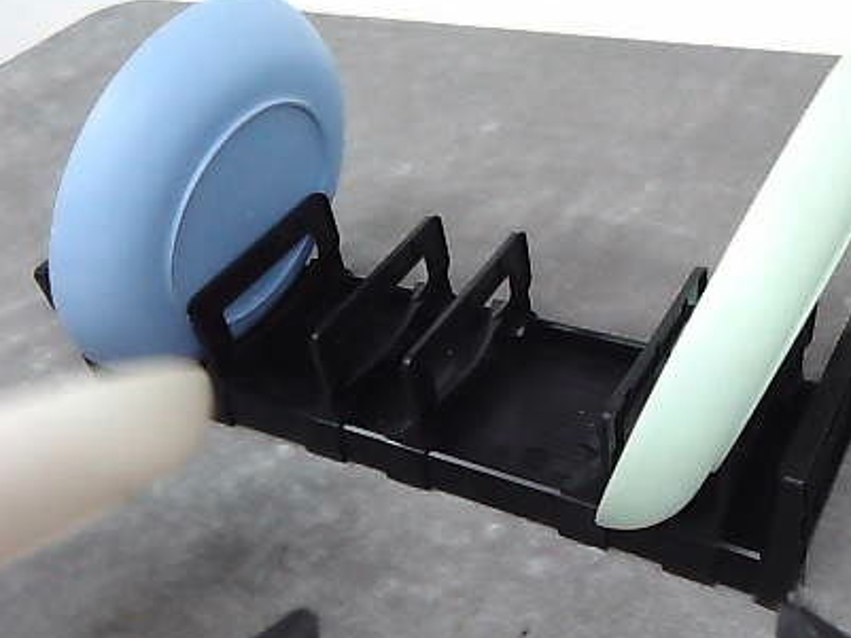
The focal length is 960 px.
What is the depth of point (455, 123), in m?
0.705
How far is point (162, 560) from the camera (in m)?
0.441
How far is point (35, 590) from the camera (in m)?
0.439
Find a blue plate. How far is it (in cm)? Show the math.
Pixel: (213, 130)
Opposite edges: (63, 328), (311, 29)
Size in pixels = √((311 − 63)² + (328 − 29)²) = 388 px
True size ≈ 18.1 cm
Distance from the camera = focal length × true size / size in pixels = 960 × 18.1 / 388 = 44.8 cm
